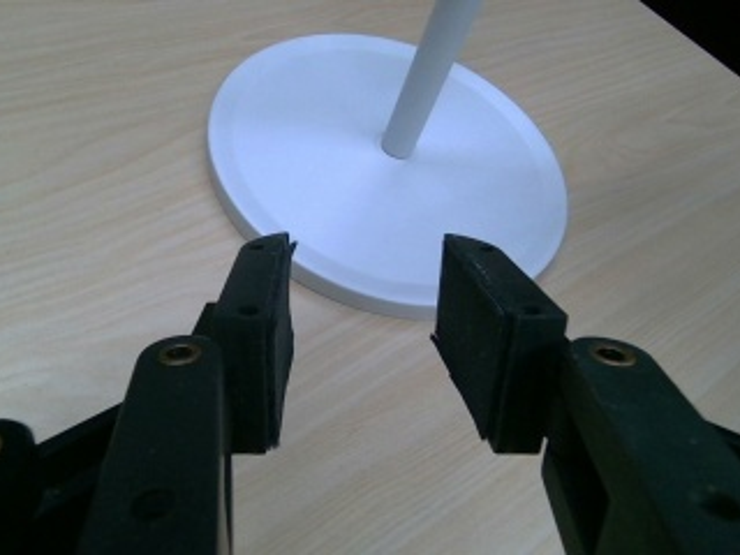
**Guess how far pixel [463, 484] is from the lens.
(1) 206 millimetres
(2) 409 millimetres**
1

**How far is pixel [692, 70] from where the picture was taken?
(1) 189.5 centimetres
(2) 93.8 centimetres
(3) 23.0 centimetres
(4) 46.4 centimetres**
4

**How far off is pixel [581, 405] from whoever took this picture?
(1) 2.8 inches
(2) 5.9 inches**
1

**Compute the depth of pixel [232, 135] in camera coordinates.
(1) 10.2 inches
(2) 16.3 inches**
1

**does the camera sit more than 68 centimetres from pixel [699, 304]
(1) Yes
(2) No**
2

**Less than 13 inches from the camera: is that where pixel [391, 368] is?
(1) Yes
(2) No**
1

